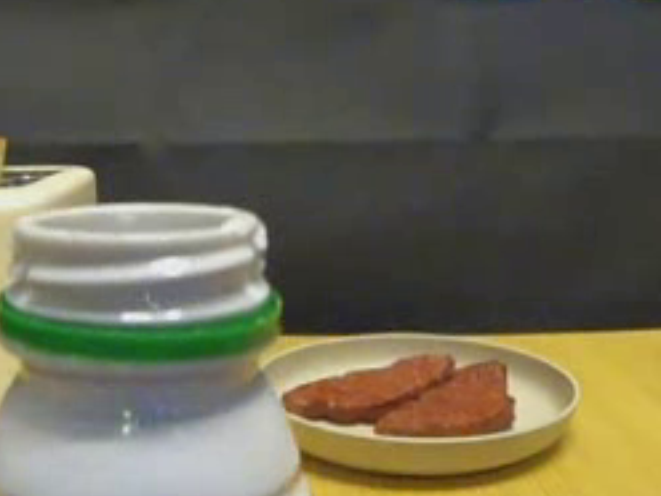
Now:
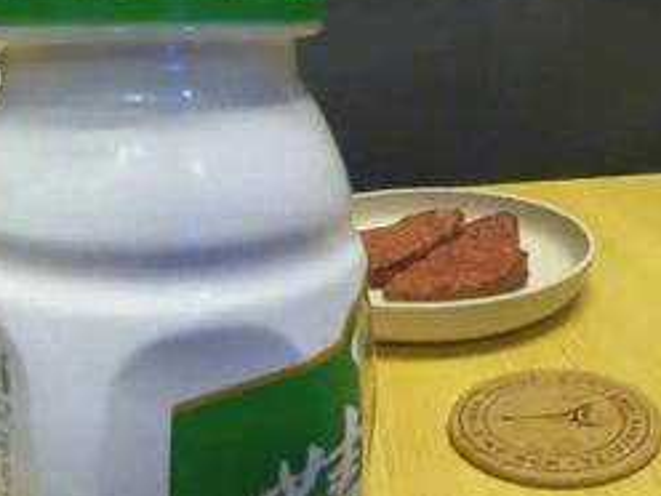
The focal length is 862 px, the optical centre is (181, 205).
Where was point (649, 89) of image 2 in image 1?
[639, 243]
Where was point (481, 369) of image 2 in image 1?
out of view
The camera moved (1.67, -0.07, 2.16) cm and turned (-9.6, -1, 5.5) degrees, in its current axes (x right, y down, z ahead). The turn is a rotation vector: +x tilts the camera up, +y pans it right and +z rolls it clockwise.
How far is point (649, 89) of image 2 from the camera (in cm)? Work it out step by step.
In image 1: (639, 243)
Lens distortion: too large to triangulate
Estimated depth ~ 73.5 cm
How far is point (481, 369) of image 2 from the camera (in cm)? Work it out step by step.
In image 1: out of view, so can't triangulate
Estimated depth ~ 37.6 cm
